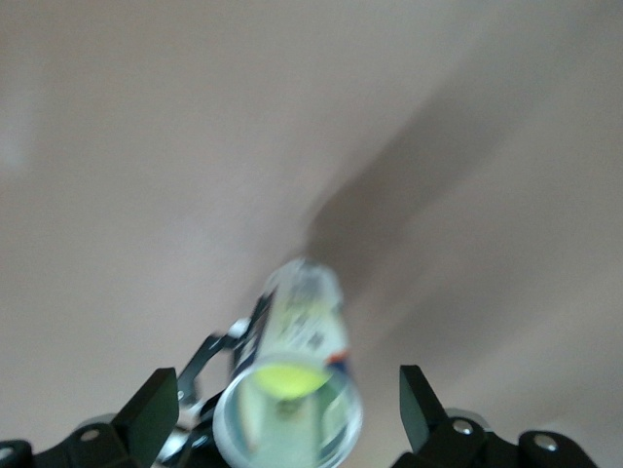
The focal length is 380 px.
How far in front of the tool tip does the can sit along the gripper's pointing direction, ignoring sideways offset?
Answer: Approximately 0.110 m.
Gripper-to-can alignment offset, please.
Answer: Adjust 0.007 m left and 0.087 m down.
